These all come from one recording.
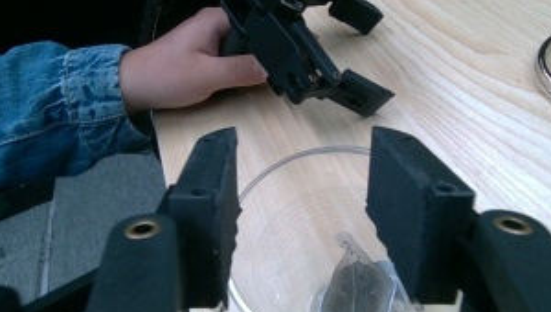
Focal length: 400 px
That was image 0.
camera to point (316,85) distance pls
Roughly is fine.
236 millimetres.

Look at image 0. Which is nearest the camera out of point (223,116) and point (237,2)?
Point (237,2).

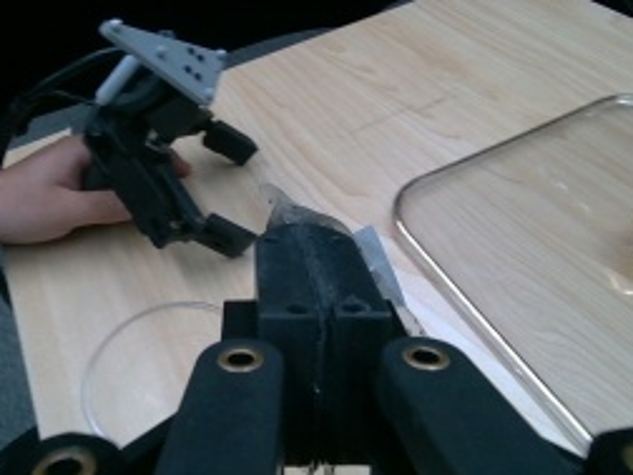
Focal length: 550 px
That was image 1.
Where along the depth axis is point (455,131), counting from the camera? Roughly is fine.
450 millimetres.

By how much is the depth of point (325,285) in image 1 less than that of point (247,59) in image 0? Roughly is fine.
193 millimetres.

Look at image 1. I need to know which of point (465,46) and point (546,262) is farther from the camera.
Point (465,46).

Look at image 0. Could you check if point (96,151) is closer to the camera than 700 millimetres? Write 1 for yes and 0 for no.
1

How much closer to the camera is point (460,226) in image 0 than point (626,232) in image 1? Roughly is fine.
300 millimetres.

